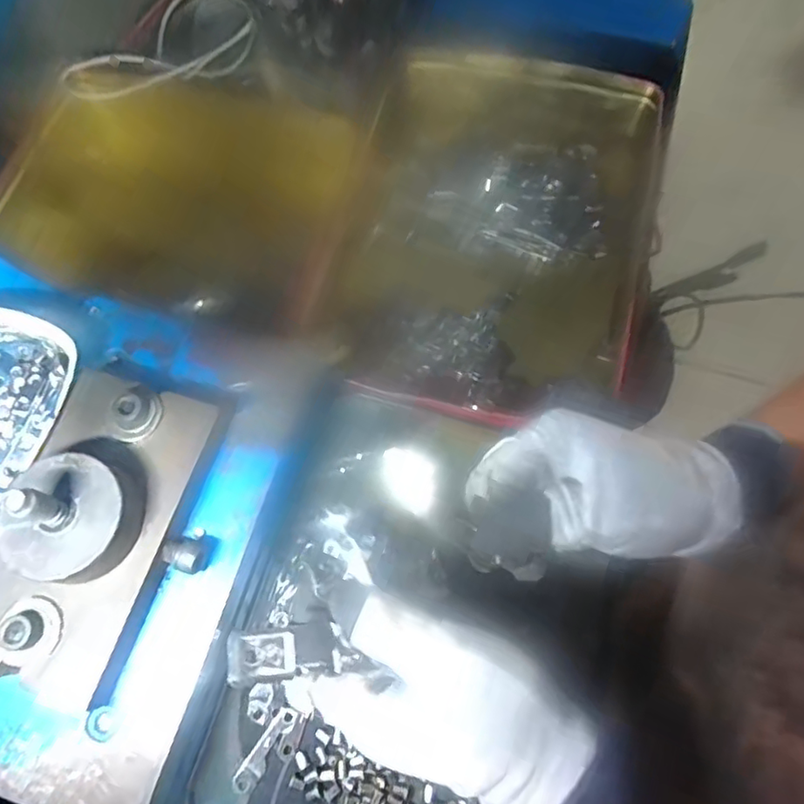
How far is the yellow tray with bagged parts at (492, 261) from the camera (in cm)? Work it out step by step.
Opposite edges: (539, 59), (457, 416)
Real size ≈ 28.8 cm
Apparent size = √((539 − 457)² + (416 − 59)²) = 366 px
Focal length ≈ 580 px
Depth = focal length × real size / apparent size = 580 × 28.8 / 366 = 45.6 cm
